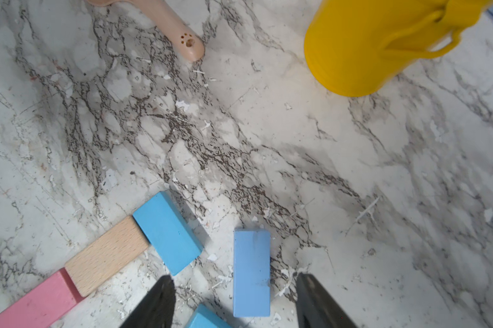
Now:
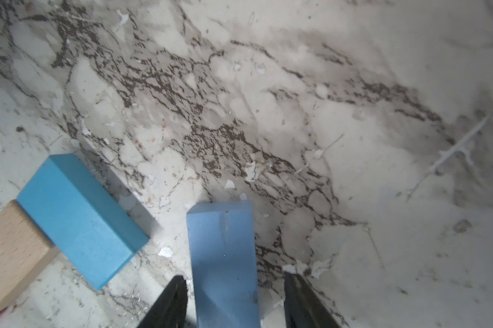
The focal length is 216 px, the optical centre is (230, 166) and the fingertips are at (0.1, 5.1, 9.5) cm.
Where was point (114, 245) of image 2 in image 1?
[188, 248]
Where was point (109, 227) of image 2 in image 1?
[189, 236]
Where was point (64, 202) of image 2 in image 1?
[163, 218]
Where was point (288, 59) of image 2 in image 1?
[288, 158]
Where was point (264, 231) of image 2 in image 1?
[272, 248]
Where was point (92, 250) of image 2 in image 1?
[174, 250]
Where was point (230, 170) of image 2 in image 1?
[255, 210]
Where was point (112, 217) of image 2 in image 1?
[189, 231]
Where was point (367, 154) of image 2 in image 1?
[326, 209]
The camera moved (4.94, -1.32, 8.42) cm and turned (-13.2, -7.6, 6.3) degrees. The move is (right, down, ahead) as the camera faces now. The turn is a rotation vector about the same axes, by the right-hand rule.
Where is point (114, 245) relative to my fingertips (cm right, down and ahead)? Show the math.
Match in image 1: (188, 248)
Lens distortion: small
With the camera's turn undone = (188, 248) rotated by (13.2, 7.6, -6.3) degrees = (225, 196)
Shift in x = 225 - 114 = 111 px
Pixels from centre = 225 - 230 = -5 px
Depth = (focal length · move right - pixels from centre · move ahead) / shift = (216 · 4.94 - (-5) · 8.42) / 111 = (1067.04 - (-42.1)) / 111 = 1109.14 / 111 = 10.0 cm
Right of the camera ≈ -5.4 cm
Down from the camera ≈ 3.4 cm
Offset = (right, down, depth) - fingertips = (-5.4, 3.4, 10.0) - (0.1, 5.1, 9.5) = (-5.5, -1.7, 0.5) cm
Between the fingers? no
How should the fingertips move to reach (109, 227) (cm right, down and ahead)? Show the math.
Match in image 1: (189, 236)
Lens distortion: small
With the camera's turn undone = (189, 236) rotated by (13.2, 7.6, -6.3) degrees = (224, 186)
Shift in x = 224 - 109 = 115 px
Pixels from centre = 224 - 230 = -6 px
Depth = (focal length · move right - pixels from centre · move ahead) / shift = (216 · 4.94 - (-6) · 8.42) / 115 = (1067.04 - (-50.52)) / 115 = 1117.56 / 115 = 9.7 cm
Right of the camera ≈ -5.5 cm
Down from the camera ≈ 2.6 cm
Offset = (right, down, depth) - fingertips = (-5.5, 2.6, 9.7) - (0.1, 5.1, 9.5) = (-5.6, -2.5, 0.2) cm
Between the fingers? no
